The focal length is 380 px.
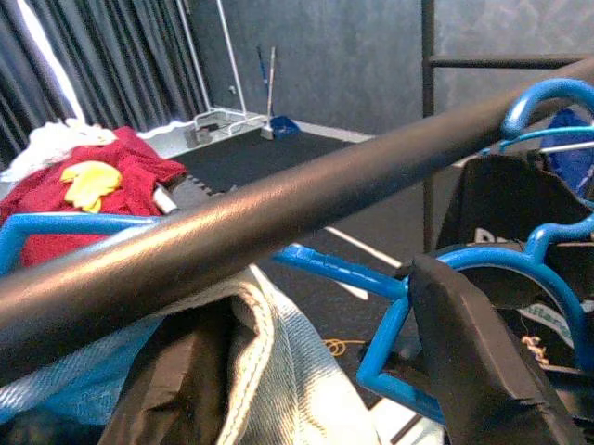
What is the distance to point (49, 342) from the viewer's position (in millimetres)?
67

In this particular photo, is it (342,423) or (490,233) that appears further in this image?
(490,233)

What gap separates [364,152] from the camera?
0.313ft

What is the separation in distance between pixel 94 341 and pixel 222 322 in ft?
0.08

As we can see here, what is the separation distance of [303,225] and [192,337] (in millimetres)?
33

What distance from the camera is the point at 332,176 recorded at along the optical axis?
88mm

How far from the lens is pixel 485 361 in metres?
0.07

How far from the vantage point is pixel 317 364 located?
107 mm

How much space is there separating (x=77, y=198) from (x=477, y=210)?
1.04 meters

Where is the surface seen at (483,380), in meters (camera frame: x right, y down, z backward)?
(0.031, 0.027, -0.064)

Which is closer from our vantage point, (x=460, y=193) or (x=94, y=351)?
(x=94, y=351)

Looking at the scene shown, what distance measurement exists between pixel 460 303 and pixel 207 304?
5.1 cm

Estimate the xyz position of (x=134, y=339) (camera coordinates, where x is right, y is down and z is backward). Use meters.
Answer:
(-0.034, 0.024, -0.076)

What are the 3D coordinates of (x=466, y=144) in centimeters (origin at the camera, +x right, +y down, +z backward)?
(4.9, -2.3, -11.0)

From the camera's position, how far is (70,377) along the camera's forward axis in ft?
0.25

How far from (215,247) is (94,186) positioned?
1.19 metres

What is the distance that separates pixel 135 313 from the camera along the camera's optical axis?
0.07m

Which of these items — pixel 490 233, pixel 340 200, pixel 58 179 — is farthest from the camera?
pixel 58 179

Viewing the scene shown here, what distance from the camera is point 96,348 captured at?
0.245 feet

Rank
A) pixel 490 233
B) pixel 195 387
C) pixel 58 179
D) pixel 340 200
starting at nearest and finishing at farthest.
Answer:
pixel 195 387 < pixel 340 200 < pixel 490 233 < pixel 58 179

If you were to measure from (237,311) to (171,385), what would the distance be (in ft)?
0.07

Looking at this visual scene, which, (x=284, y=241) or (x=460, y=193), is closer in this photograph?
(x=284, y=241)

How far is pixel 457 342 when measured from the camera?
0.07 metres
